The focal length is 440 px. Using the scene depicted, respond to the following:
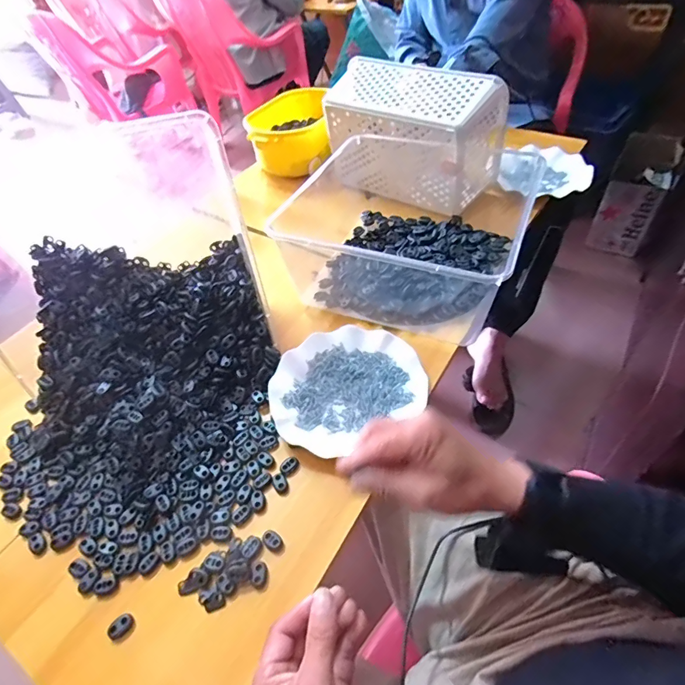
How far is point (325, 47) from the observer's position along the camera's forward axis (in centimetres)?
216.7

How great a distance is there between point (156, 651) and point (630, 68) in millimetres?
1643

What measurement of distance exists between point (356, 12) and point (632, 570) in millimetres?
1828

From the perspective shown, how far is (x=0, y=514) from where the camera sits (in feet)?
1.55

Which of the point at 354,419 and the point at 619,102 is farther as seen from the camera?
the point at 619,102

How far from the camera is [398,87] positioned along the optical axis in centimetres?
71.5

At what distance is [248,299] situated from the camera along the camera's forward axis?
559 mm

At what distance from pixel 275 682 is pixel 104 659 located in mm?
171

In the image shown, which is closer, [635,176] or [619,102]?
[619,102]

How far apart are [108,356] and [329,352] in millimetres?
274

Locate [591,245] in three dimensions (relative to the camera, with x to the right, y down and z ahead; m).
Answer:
(0.812, -0.318, 1.421)

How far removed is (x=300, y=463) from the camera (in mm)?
482

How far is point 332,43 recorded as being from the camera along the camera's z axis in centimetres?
218.3

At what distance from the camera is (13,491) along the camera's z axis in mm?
492

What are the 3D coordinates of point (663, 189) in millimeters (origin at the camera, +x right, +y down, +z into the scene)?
(953, -455, 1291)

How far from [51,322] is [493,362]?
0.92m

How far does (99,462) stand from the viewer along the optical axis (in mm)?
500

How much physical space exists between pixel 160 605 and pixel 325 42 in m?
2.46

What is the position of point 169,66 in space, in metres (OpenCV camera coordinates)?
(-0.729, -1.159, 1.829)

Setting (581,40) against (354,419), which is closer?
(354,419)

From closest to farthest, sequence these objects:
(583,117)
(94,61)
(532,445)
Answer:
(532,445) → (583,117) → (94,61)

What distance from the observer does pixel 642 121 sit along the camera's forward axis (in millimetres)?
1259

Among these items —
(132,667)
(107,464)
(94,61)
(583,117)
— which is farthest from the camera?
(94,61)
